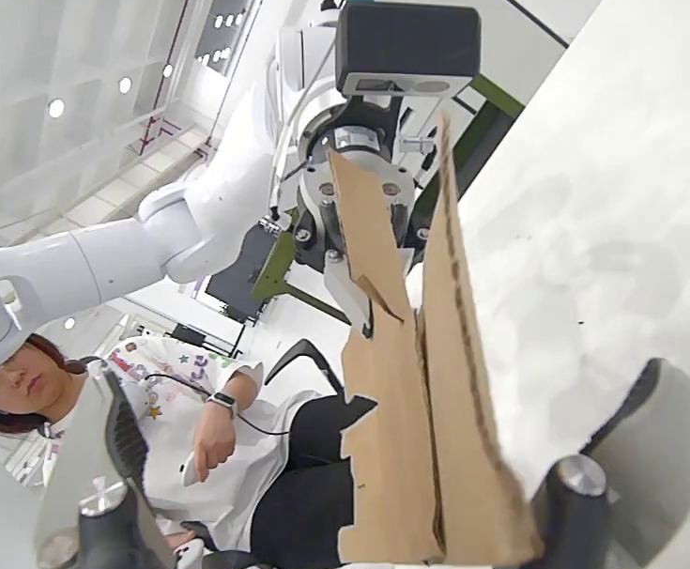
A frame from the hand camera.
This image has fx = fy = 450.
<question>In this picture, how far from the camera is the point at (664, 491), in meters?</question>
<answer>0.069 meters</answer>
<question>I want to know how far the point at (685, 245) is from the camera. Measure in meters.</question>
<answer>0.249 meters</answer>
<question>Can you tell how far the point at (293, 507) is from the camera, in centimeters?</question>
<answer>77.7 centimeters</answer>
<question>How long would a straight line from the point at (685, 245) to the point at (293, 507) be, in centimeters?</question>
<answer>74.1 centimeters</answer>
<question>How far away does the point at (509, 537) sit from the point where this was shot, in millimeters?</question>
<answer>65 millimeters</answer>
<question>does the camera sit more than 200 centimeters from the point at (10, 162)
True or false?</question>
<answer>true</answer>
